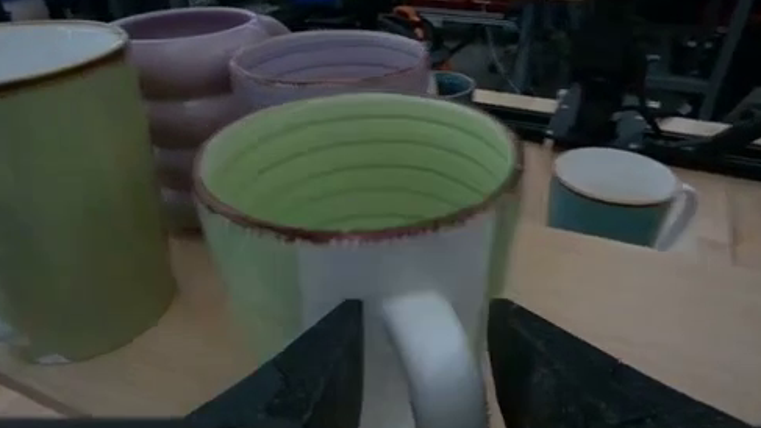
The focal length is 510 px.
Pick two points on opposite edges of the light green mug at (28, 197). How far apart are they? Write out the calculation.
Real size ≈ 13.9 cm
Edges: (28, 24), (28, 356)
Apparent size = 356 - 24 = 332 px
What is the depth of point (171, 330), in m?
0.230
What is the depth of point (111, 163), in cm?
18.2
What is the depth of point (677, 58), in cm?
340.0
